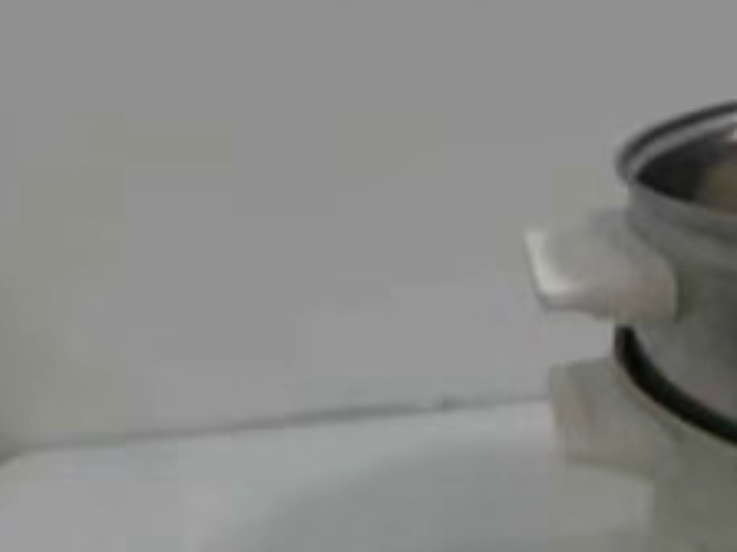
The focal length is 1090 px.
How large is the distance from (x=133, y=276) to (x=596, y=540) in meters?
0.35

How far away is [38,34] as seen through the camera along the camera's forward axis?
0.69 meters

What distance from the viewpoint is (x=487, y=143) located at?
0.70 meters

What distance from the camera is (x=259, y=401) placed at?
755mm

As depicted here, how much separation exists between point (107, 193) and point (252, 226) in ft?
0.32

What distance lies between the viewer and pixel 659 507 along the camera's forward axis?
40.4 cm

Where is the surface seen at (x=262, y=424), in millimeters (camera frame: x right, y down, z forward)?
(-75, 105, 759)

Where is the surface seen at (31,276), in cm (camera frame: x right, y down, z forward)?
(-22.7, 0.1, 73.1)

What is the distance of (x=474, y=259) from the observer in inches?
28.48

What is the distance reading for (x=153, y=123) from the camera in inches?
27.56

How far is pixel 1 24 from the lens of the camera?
0.68 metres

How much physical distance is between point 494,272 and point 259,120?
7.12 inches

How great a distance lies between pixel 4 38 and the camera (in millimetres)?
686

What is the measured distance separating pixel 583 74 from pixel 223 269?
26.0 cm

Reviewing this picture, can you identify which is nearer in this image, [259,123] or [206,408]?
[259,123]

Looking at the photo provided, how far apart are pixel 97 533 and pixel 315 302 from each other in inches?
8.29

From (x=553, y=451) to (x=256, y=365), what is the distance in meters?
0.21

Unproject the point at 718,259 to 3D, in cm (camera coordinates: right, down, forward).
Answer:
(10.6, -0.4, 33.4)

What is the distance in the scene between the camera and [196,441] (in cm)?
74.5
